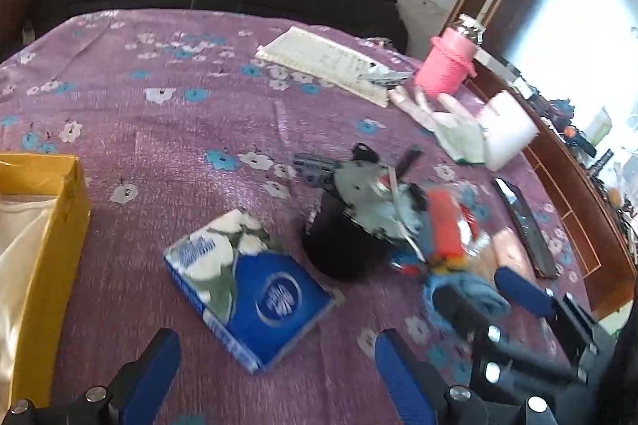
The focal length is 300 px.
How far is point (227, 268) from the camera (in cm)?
13.9
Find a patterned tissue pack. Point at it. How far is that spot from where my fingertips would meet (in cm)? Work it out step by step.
Where the fingertips would meet: pixel (278, 329), depth ≈ 13.1 cm
Patterned tissue pack: pixel (249, 290), depth ≈ 13.6 cm
Ahead = object depth - fingertip depth = 13.6 - 13.1 = 0.5 cm
Right of the fingertips ≈ -1.3 cm
Down from the fingertips ≈ -1.7 cm
Total distance = sqrt(ahead^2 + right^2 + down^2) = sqrt(0.5^2 + (-1.3)^2 + (-1.7)^2) = 2.2 cm
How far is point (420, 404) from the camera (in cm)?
7.0
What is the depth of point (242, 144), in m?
0.22
